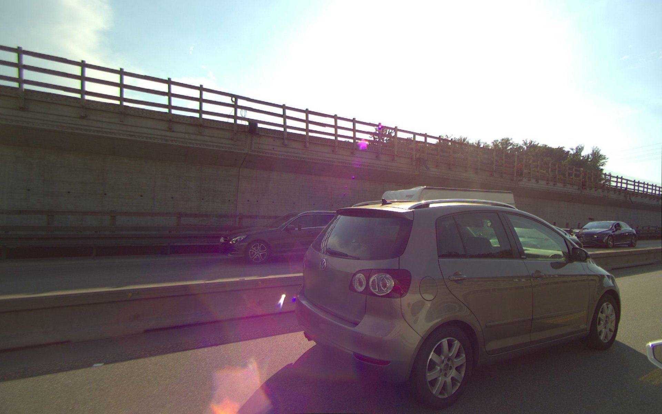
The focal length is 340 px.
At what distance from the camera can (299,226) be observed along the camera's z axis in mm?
2183

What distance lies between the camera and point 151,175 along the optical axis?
13.8 meters

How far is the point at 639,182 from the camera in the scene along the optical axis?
37932mm

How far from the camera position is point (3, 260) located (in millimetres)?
8665

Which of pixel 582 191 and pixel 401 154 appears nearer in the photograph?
pixel 401 154

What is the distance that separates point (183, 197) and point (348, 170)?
8265 mm

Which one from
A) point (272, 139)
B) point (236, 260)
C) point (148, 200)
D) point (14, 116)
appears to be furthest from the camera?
point (272, 139)

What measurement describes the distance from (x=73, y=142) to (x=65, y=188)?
1669 mm

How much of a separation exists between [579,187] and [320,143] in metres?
26.8

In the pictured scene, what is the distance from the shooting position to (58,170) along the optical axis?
12329 mm

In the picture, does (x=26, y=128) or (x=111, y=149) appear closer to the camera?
(x=26, y=128)

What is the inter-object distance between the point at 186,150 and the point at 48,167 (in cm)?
461

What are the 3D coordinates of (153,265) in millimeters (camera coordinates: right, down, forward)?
(-4373, 1311, 8239)

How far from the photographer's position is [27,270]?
7188 mm

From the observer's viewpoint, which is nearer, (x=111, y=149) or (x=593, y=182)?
(x=111, y=149)

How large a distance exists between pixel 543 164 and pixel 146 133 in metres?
27.7

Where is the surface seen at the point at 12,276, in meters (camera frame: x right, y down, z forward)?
(-6.20, 1.25, 6.57)

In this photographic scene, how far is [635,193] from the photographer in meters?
37.8

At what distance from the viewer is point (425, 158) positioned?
66.9 feet

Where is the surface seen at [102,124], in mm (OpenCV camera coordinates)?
(-8222, -2910, 12080)

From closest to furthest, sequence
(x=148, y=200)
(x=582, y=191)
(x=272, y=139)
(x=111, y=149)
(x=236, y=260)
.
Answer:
1. (x=236, y=260)
2. (x=111, y=149)
3. (x=148, y=200)
4. (x=272, y=139)
5. (x=582, y=191)

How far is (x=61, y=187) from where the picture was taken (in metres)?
12.4

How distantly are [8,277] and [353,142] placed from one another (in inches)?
551
